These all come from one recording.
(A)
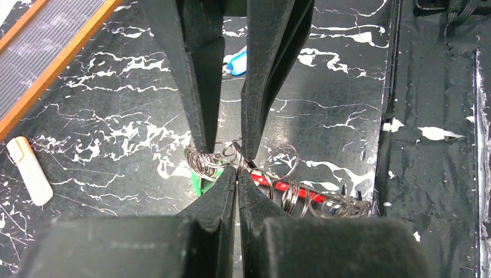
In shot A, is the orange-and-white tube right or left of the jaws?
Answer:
left
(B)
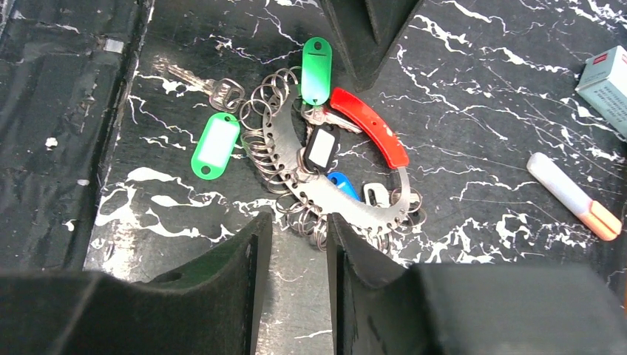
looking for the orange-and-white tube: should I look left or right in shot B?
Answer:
right
